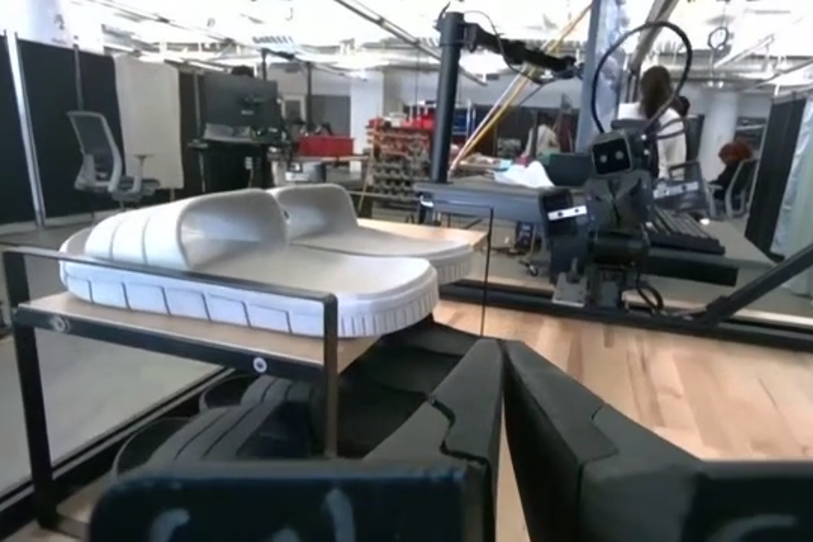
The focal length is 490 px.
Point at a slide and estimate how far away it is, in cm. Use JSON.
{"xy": [214, 234], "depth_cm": 31.1}
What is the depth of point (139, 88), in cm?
381.2
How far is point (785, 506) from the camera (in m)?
0.035
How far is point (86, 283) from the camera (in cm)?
28.5
